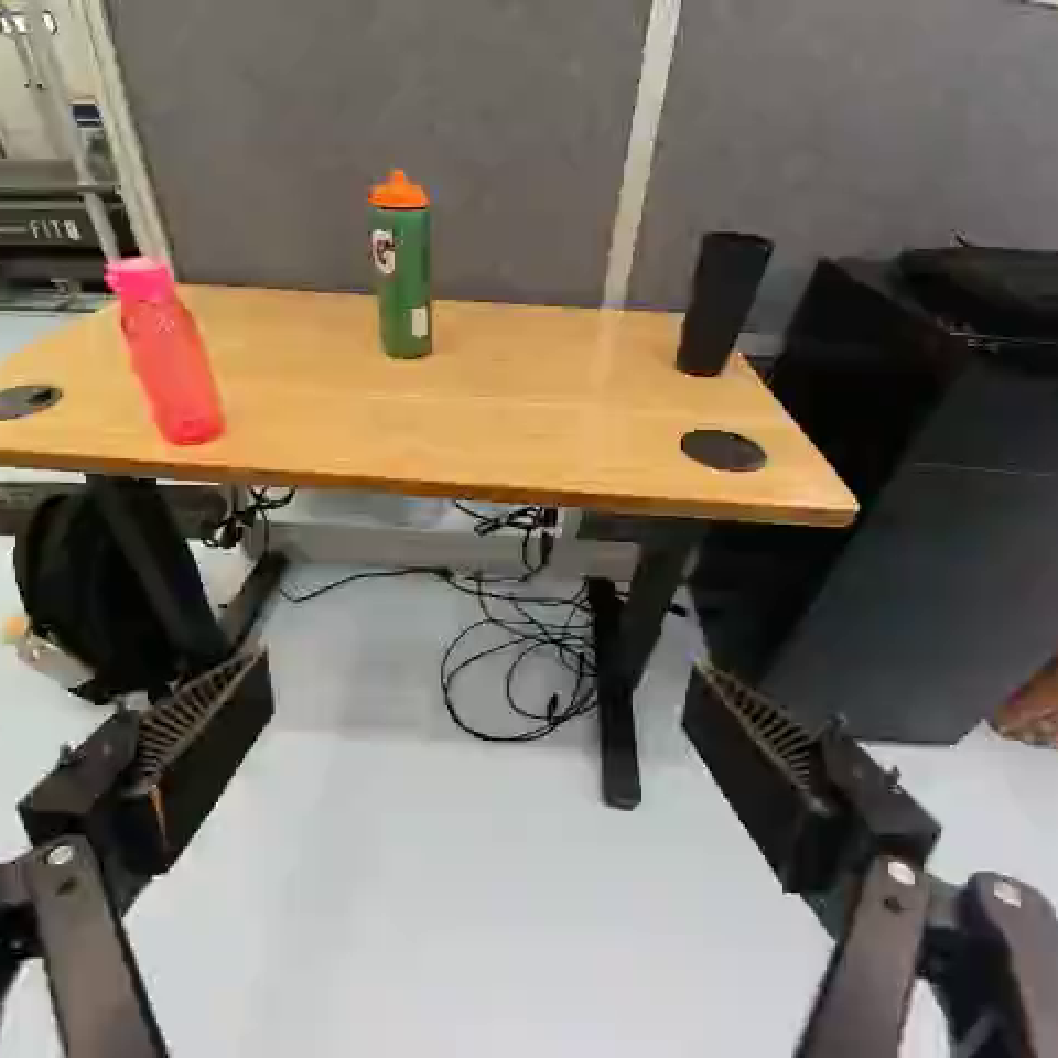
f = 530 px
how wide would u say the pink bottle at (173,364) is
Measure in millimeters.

73

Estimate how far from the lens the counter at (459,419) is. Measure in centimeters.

64.0

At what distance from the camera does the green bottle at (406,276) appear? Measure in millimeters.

702

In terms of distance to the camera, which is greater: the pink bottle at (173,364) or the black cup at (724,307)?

black cup

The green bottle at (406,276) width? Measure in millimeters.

79

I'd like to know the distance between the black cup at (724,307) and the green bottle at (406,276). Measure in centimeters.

42.4

